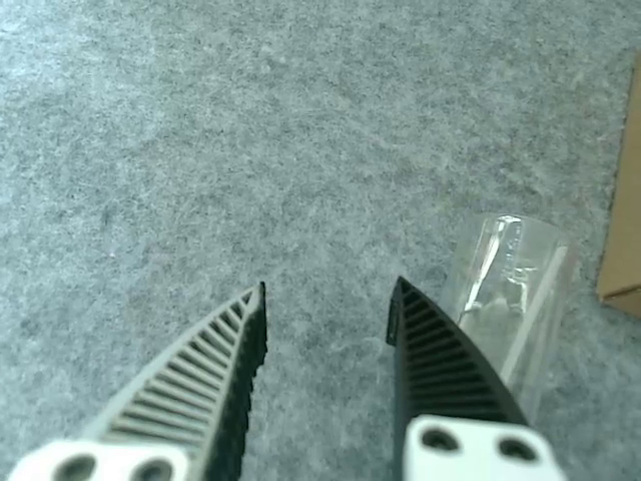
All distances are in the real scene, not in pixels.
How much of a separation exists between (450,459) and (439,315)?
1.95 inches

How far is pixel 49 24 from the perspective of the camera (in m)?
0.216

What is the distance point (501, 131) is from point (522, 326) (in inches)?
3.58

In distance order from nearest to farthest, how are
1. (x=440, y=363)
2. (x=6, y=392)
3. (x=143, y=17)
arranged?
(x=440, y=363)
(x=6, y=392)
(x=143, y=17)

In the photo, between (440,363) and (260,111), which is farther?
(260,111)

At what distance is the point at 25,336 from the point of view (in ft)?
0.559

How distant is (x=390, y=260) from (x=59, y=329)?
0.432ft

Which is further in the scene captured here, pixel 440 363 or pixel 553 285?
pixel 553 285

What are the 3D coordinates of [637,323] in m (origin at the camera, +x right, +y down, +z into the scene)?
(0.130, 0.030, 0.185)

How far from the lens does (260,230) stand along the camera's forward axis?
0.189 meters

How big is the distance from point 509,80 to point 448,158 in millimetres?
56

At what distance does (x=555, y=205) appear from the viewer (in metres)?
0.200

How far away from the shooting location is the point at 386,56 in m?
0.222

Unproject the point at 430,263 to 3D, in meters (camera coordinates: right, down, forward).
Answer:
(0.046, 0.006, 0.189)

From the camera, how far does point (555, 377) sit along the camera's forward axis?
0.581ft

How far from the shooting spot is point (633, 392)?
0.578 ft

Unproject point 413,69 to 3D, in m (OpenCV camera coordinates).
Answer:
(0.045, -0.087, 0.220)

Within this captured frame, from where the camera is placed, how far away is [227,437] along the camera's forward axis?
9.1cm

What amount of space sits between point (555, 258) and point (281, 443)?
0.133 metres

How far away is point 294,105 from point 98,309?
121 mm

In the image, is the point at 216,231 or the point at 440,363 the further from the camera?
the point at 216,231

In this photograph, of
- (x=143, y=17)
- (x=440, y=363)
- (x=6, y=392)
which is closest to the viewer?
(x=440, y=363)

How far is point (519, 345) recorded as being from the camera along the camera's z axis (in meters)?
0.179
